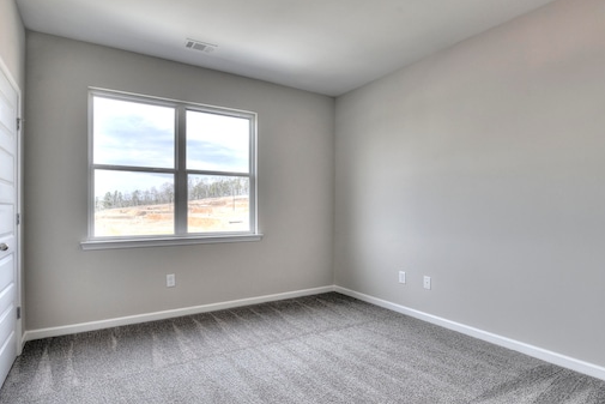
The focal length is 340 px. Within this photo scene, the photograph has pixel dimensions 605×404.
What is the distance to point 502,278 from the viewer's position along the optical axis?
9.84ft

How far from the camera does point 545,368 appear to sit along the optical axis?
102 inches

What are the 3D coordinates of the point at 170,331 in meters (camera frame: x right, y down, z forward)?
(-1.23, 1.20, 3.08)

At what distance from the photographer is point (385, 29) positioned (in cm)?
305

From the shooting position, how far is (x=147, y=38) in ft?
10.1

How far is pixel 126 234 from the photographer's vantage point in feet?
10.7

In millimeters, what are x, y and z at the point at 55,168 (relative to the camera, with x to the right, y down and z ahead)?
(-2181, -295, 2893)

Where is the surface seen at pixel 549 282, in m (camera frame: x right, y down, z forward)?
(1.86, 0.61, 2.73)

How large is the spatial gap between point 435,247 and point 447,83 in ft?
5.22

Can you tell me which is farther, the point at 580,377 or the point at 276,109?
the point at 276,109

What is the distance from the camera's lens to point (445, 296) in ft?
11.2

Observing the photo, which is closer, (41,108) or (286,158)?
(41,108)

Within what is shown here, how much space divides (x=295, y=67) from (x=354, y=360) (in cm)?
296

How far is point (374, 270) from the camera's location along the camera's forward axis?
4.18 meters

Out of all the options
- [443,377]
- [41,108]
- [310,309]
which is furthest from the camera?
[310,309]

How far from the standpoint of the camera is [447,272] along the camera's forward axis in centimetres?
340

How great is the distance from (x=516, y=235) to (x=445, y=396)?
1468 mm

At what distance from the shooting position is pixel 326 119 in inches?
187

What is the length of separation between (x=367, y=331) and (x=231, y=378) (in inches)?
57.1

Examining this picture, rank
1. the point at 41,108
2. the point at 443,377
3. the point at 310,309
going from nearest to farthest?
the point at 443,377, the point at 41,108, the point at 310,309

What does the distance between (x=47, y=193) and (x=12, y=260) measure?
0.69 metres

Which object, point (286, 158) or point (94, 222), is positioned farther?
point (286, 158)

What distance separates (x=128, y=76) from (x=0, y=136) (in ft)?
4.79
